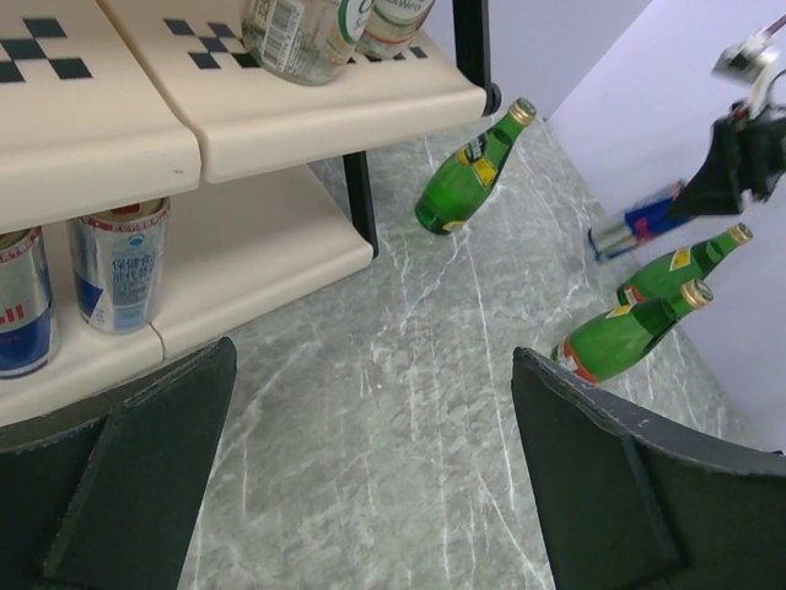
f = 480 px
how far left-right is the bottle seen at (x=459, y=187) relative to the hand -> Looks like 8.0cm right.
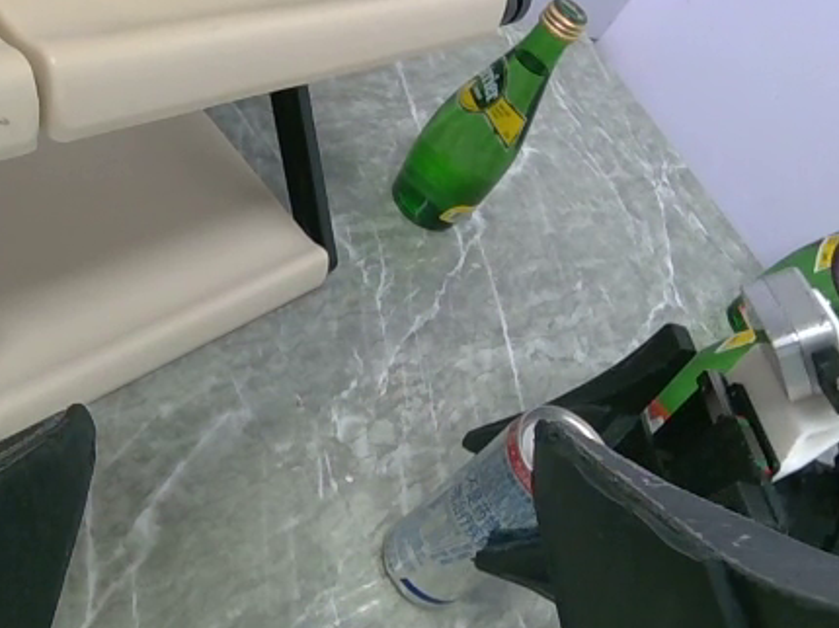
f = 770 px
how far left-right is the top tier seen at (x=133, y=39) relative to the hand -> Looks like 5.5cm left.
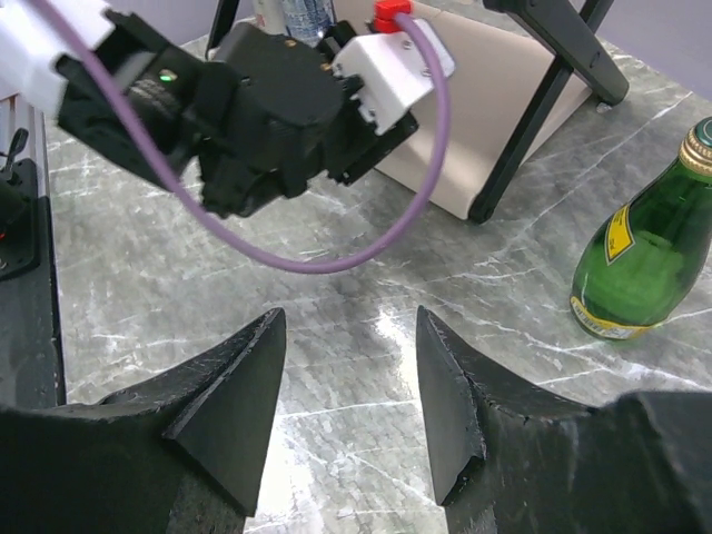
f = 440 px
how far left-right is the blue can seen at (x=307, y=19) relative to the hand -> Looks like 5.6cm left.
